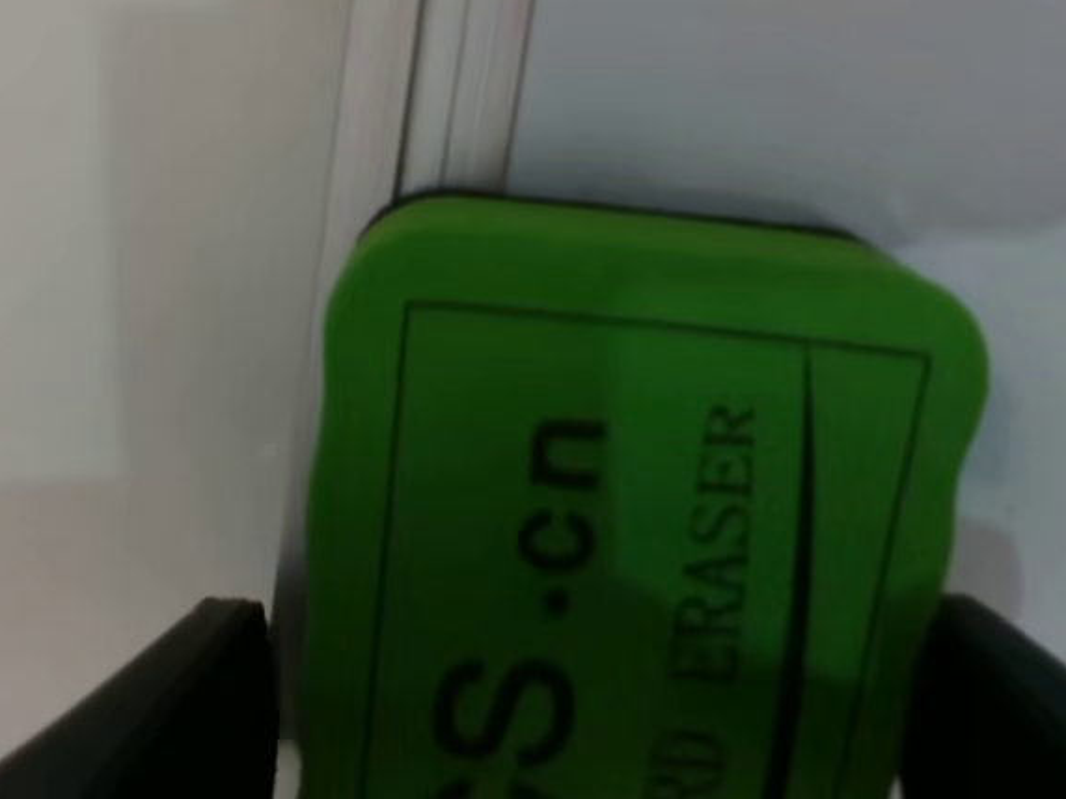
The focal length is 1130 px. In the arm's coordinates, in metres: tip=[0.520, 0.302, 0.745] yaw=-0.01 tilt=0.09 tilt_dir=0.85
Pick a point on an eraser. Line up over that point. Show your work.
Eraser: pixel (642, 501)
Spot straight below the gripper: (589, 633)
Error right in the image: about 0.004 m
Error up in the image: about 0.024 m
Image right, in the arm's axes = (cos(yaw), sin(yaw)) = (cos(-0.01), sin(-0.01)) = (1.000, -0.010)
Image up, in the arm's axes = (-sin(yaw), cos(yaw)) = (0.010, 1.000)
Move = error right * image right + error up * image up = 0.004 * (1.000, -0.010) + 0.024 * (0.010, 1.000) = (0.004, 0.024) m
Goal = tip + move = (0.520, 0.302) + (0.004, 0.024) = (0.524, 0.326) m
Distance to move = sqrt(0.004^2 + 0.024^2) = 0.024 m
Already lined up (within 0.02 m)? 0.024 >= 0.02, so no
